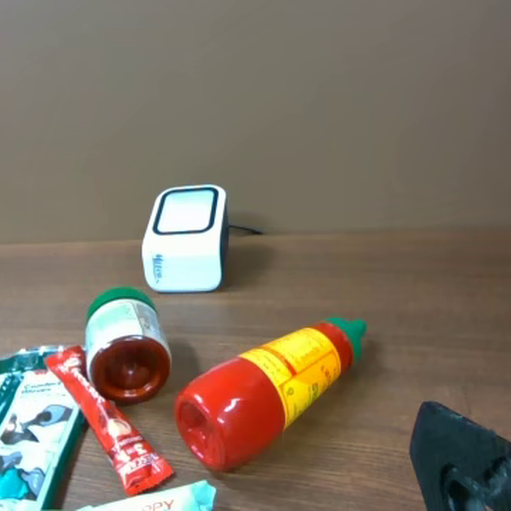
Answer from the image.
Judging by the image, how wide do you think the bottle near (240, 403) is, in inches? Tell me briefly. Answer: The bottle near (240, 403) is roughly 2.0 inches across.
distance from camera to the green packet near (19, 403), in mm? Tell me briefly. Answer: The green packet near (19, 403) appears at a camera distance of 367 millimetres.
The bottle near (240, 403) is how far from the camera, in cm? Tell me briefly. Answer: Relative to the camera, the bottle near (240, 403) sits at a depth of 27.6 centimetres.
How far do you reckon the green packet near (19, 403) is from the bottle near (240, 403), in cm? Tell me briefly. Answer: Between the green packet near (19, 403) and the bottle near (240, 403), the distance is 19.2 centimetres.
